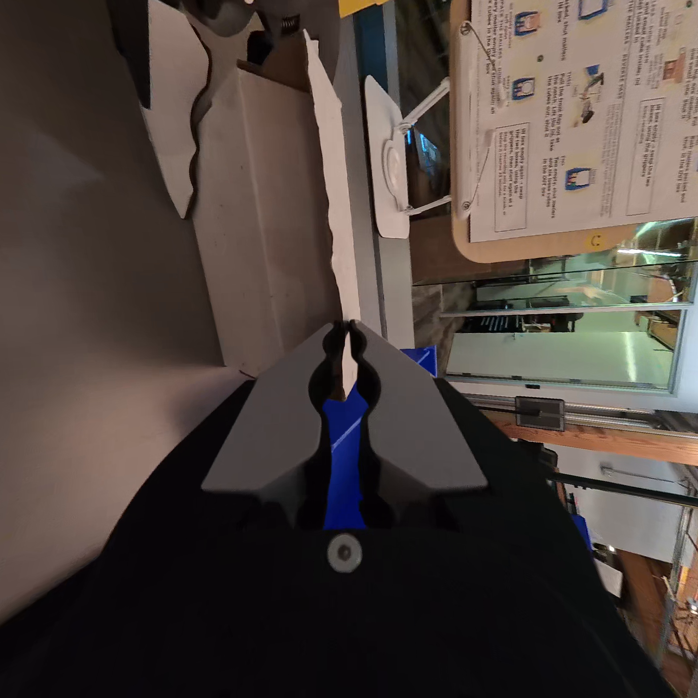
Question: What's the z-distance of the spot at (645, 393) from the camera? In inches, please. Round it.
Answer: approximately 127 inches

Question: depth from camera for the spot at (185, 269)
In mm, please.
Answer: approximately 206 millimetres

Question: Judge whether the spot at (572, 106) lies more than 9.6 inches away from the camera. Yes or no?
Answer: yes

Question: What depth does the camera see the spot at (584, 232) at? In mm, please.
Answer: approximately 395 millimetres

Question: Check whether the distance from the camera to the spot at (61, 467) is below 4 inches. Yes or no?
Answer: no

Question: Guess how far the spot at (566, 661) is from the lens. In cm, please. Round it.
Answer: approximately 4 centimetres

